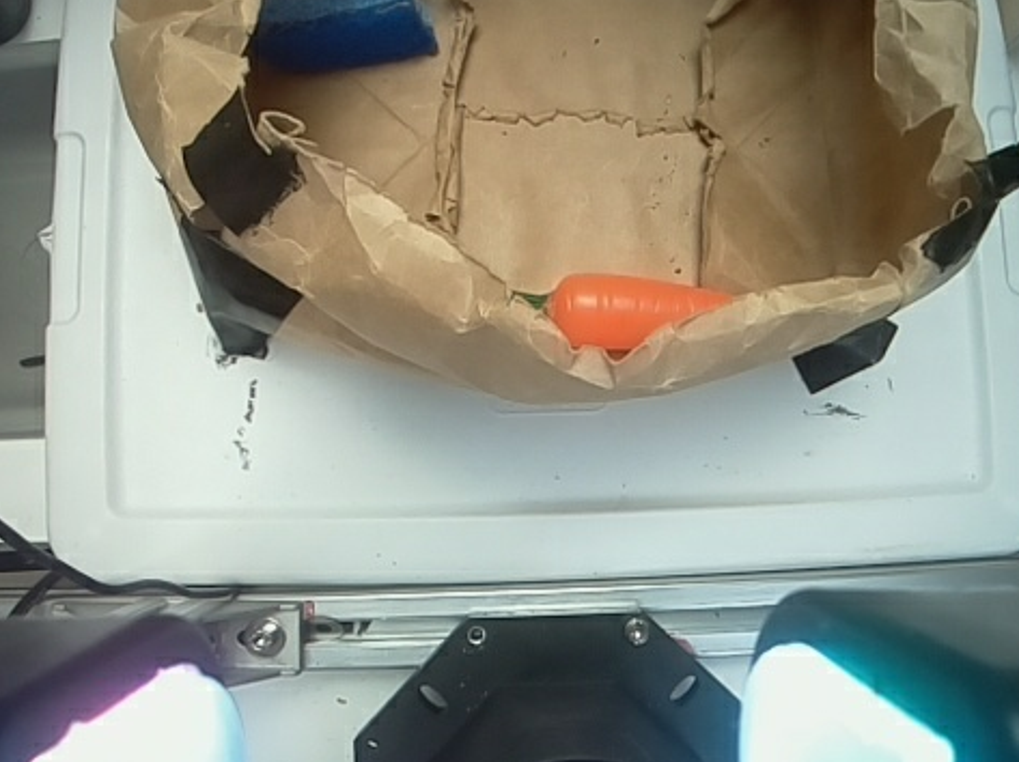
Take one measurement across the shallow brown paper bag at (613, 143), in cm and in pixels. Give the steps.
Actual size ~ 22.4 cm
Edge pixels: (143, 143), (983, 143)
Apparent size = 983 - 143 = 840 px
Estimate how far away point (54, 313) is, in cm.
28.7
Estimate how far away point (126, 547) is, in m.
0.28
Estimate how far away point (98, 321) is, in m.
0.29
